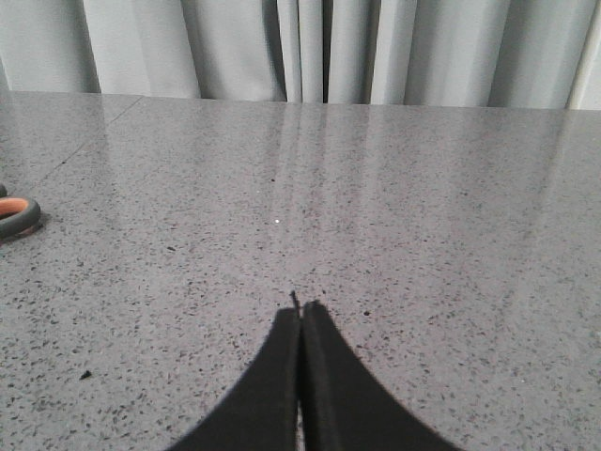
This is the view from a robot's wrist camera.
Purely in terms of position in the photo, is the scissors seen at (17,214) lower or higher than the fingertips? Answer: Higher
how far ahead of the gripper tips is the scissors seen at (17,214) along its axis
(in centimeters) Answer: About 17.4 centimeters
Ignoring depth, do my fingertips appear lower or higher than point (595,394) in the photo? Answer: Higher
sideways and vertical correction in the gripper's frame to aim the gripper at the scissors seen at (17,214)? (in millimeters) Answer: Left by 176 millimeters, then down by 30 millimeters
